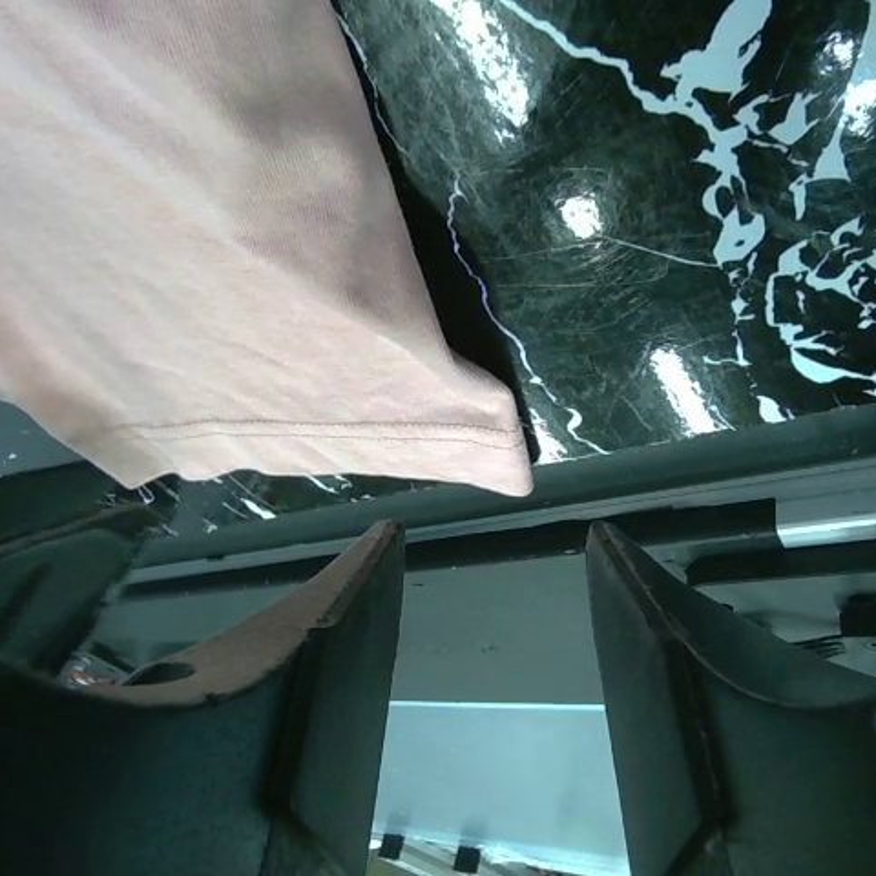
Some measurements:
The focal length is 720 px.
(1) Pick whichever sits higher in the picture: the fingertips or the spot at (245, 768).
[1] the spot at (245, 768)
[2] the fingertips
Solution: [2] the fingertips
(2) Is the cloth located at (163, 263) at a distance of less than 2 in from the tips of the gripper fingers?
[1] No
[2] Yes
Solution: [1] No
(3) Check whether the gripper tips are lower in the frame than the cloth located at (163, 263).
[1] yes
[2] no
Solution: [1] yes
